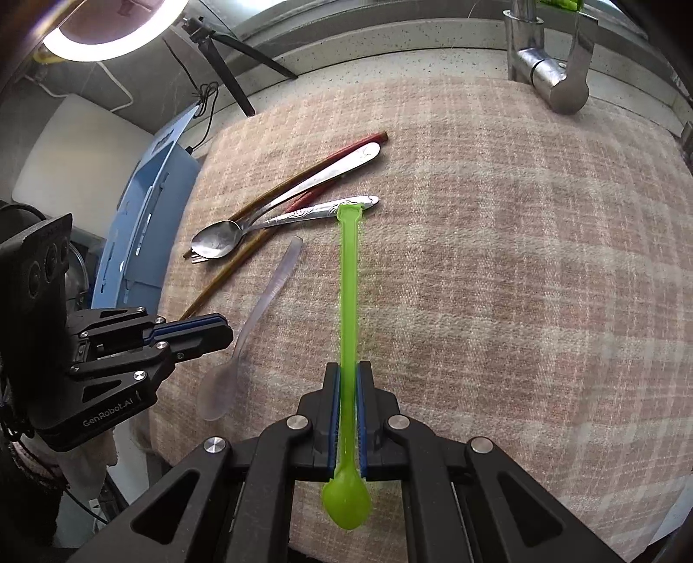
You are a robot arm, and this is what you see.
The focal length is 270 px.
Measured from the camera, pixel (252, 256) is 193 millimetres away.
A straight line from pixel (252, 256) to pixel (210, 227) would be 59 millimetres long.
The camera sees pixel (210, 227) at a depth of 207 millimetres.
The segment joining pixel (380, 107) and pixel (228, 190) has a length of 159 millimetres.
